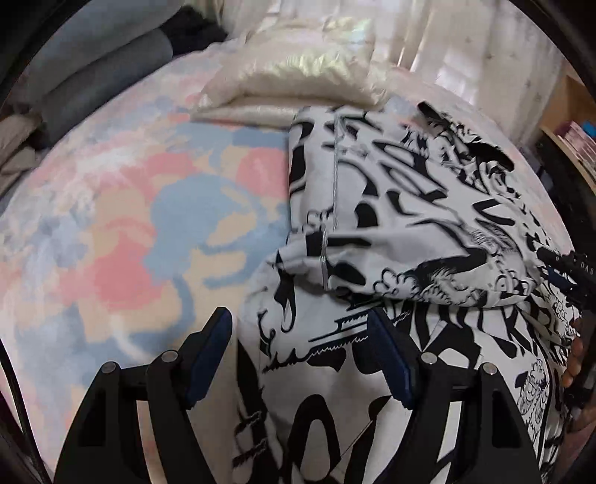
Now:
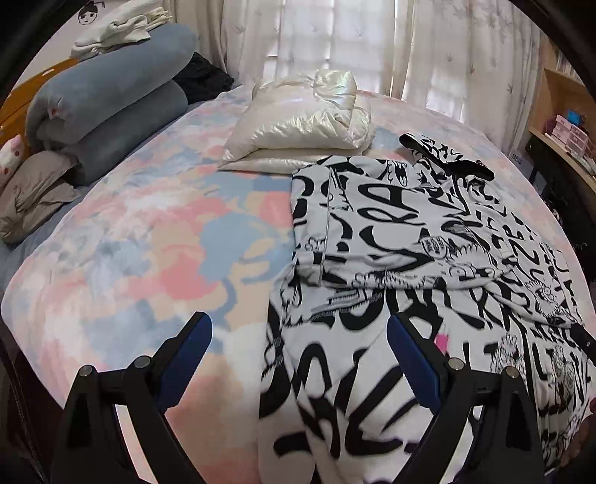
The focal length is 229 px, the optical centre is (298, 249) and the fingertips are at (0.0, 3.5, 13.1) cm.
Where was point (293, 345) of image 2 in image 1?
[281, 403]
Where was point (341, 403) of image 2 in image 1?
[353, 480]
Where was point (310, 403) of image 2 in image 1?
out of view
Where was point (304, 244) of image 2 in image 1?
[302, 224]
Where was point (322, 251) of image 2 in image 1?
[326, 230]
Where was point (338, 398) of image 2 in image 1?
[350, 473]
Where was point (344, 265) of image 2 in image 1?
[366, 250]
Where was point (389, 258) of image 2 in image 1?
[425, 251]
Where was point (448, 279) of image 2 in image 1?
[491, 295]
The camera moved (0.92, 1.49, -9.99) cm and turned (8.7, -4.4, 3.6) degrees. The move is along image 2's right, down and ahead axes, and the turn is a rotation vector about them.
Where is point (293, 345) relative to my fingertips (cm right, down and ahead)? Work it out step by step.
In image 1: (281, 403)
Lens distortion: too large to triangulate
Depth by eye ≈ 19.8 cm
Right of the camera ≈ -0.4 cm
Down from the camera ≈ 8.9 cm
Offset = (right, down, depth) − fingertips = (-0.4, 8.9, 19.8) − (0.0, 3.5, 13.1) = (-0.4, 5.4, 6.7) cm
Is that point where the fingertips would close? no
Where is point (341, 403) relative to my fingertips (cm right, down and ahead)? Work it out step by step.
In image 1: (353, 480)
Lens distortion: too large to triangulate
Depth by eye ≈ 15.5 cm
Right of the camera ≈ 3.5 cm
Down from the camera ≈ 12.7 cm
Offset = (right, down, depth) − fingertips = (3.5, 12.7, 15.5) − (0.0, 3.5, 13.1) = (3.5, 9.2, 2.4) cm
Is that point where the fingertips would close? no
